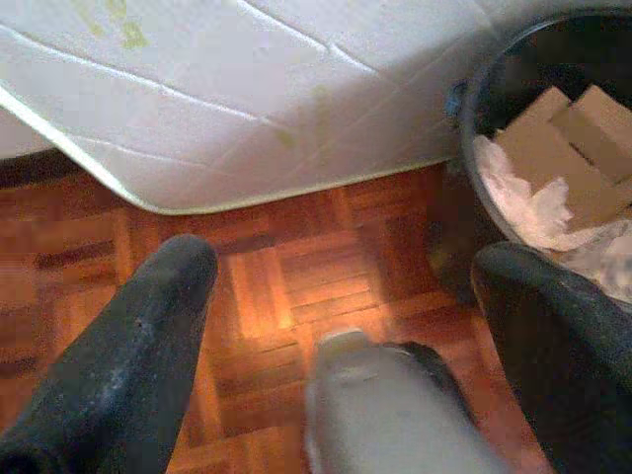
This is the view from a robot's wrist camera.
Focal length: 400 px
Camera distance of the surface at x=395, y=173?
Options: 642 mm | 1237 mm | 4597 mm | 2385 mm
642 mm

For the log: distance between the surface at x=90, y=167 and the surface at x=124, y=63?
Options: 101 mm | 502 mm | 172 mm | 294 mm
172 mm

Which is closer: the surface at x=193, y=261, the surface at x=329, y=102?
Options: the surface at x=329, y=102 | the surface at x=193, y=261
the surface at x=193, y=261

I want to know how far the surface at x=510, y=206 is from the camera.
Options: 142 mm | 465 mm | 257 mm | 841 mm
465 mm

Camera-wise, the surface at x=149, y=262 or the surface at x=90, y=167, which is closer?
Options: the surface at x=149, y=262 | the surface at x=90, y=167
the surface at x=149, y=262

Find the depth of the surface at x=124, y=63.
Options: 333 mm | 637 mm
333 mm

